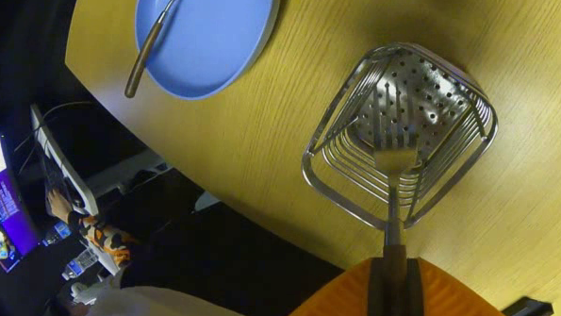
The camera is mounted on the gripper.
**I need to know: is the blue plate at (231, 28) over 40cm from the camera?**
no

**the camera and pixel (529, 134) less than 13cm apart?**
no

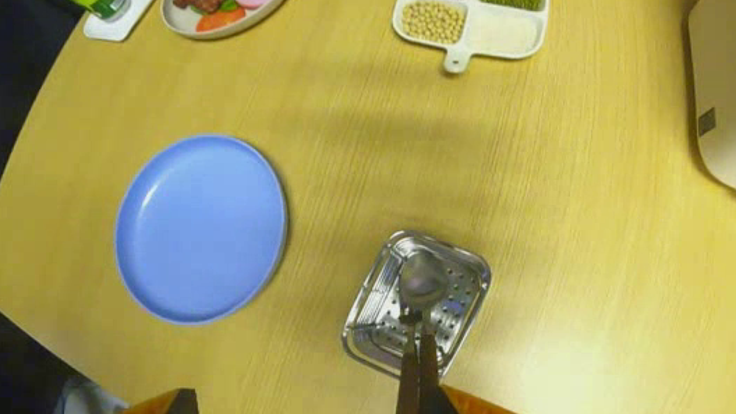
**I need to know: is the round wooden table at (609, 264) over 16cm from the camera?**
yes

**the camera and the blue plate at (201, 227) less than 80cm apart?**
yes

